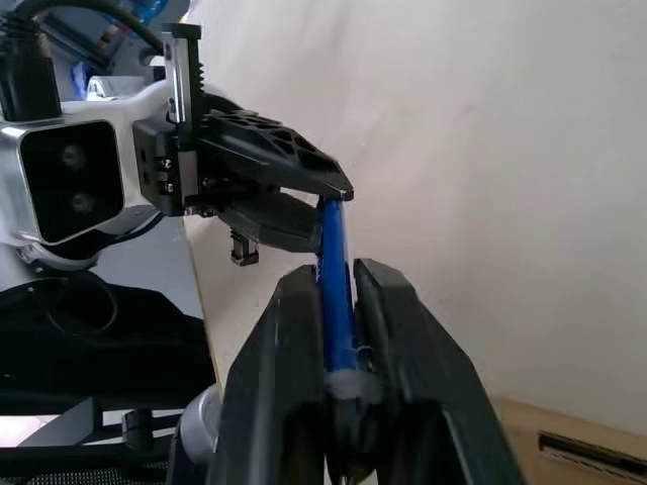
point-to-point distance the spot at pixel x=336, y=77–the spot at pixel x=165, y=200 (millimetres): 162
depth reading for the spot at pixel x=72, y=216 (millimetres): 144
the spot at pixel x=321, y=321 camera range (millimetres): 72
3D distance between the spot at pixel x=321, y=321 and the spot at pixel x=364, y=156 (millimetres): 175
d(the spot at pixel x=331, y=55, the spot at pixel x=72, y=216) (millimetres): 210
